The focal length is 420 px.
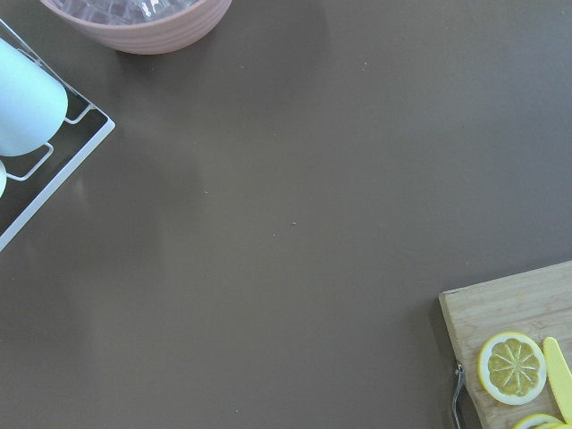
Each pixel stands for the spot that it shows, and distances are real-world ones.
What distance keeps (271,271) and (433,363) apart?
16.7cm

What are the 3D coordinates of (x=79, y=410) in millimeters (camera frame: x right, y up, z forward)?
(-182, -170, 363)

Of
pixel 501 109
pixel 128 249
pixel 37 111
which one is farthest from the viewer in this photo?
pixel 501 109

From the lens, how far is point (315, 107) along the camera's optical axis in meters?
0.422

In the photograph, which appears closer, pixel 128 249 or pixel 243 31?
pixel 128 249

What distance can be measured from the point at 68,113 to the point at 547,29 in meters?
0.506

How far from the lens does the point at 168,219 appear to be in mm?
398

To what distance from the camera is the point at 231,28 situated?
440 mm

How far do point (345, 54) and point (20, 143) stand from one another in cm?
31.0

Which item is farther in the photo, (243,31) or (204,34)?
(243,31)

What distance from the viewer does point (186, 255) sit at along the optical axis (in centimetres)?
39.1

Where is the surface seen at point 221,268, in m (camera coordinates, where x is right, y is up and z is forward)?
(-0.061, -0.048, 0.389)

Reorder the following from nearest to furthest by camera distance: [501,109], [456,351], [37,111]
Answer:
[37,111]
[456,351]
[501,109]

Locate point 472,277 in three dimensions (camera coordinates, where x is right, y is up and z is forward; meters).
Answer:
(0.173, -0.056, 0.387)

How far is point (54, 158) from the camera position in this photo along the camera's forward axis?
0.407 meters

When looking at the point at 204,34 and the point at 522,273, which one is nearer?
the point at 522,273

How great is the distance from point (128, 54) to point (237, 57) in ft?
0.374

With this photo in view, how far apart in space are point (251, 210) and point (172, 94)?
14.7cm

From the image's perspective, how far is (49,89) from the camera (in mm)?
314

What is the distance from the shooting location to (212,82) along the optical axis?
0.427 meters

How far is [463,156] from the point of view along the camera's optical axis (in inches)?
16.19

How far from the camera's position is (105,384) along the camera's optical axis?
1.206ft

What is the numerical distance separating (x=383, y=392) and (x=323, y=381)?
54 mm
